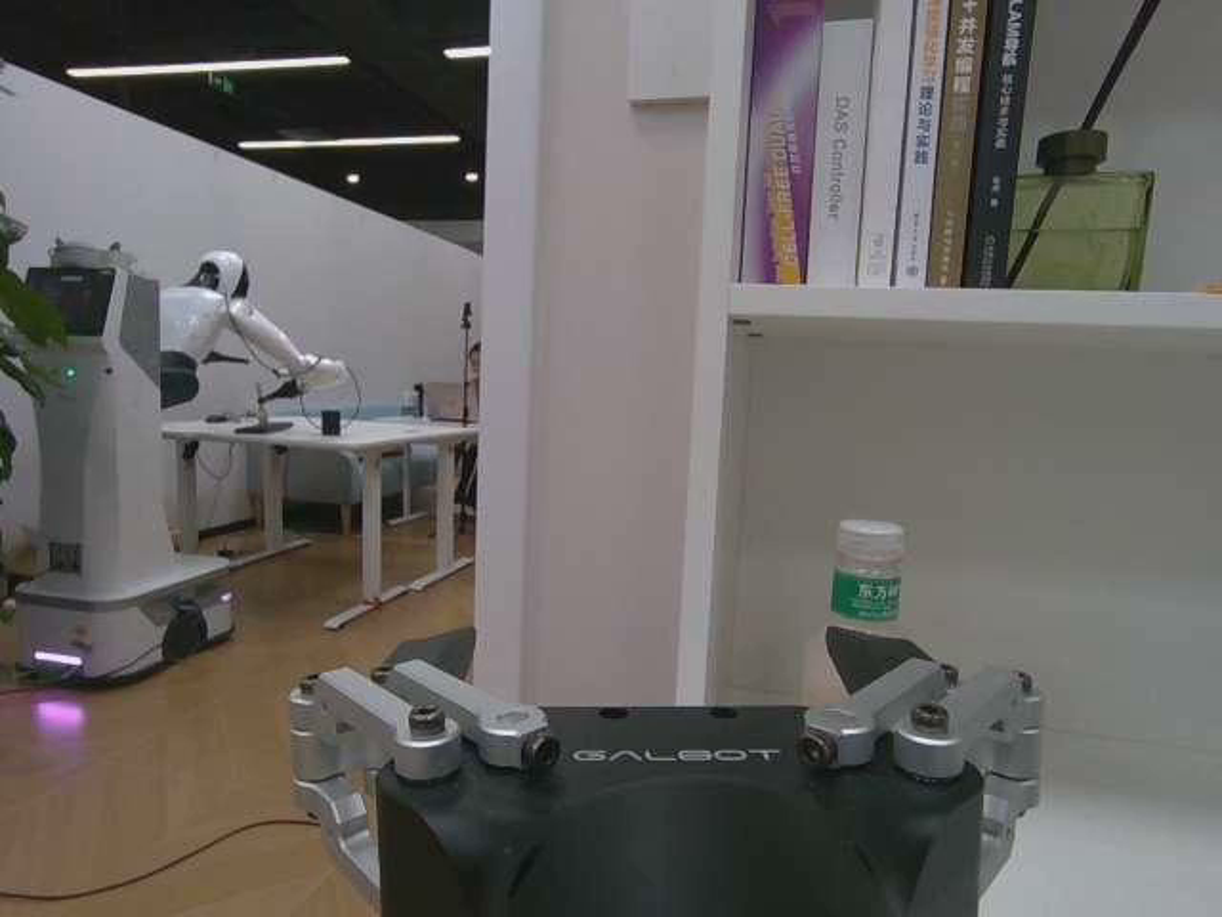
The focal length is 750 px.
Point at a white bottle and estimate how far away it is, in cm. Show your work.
Pixel: (863, 606)
Edge pixels: (827, 606), (897, 625)
Apparent size = sqrt((897 - 827)^2 + (625 - 606)^2) = 73 px
Actual size: about 4.3 cm
Depth = focal length * actual size / apparent size = 750 * 4.3 / 73 = 44.2 cm
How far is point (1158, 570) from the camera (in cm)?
61.6
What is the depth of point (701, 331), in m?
0.446
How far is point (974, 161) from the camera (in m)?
0.452
